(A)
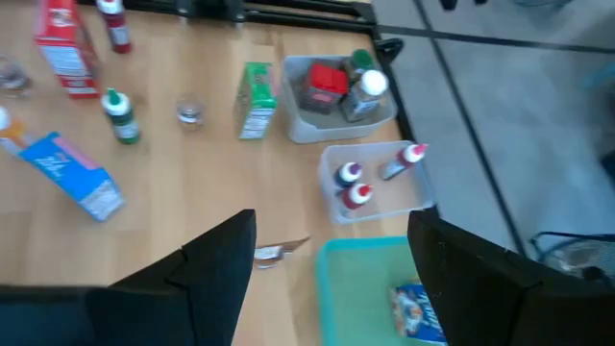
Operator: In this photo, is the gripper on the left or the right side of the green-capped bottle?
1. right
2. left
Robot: 1. right
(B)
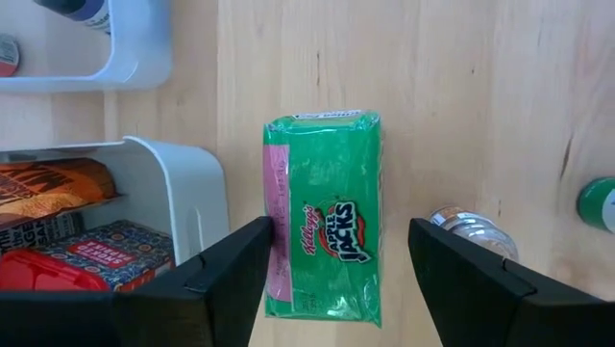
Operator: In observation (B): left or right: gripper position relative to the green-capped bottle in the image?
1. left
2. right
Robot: 1. left
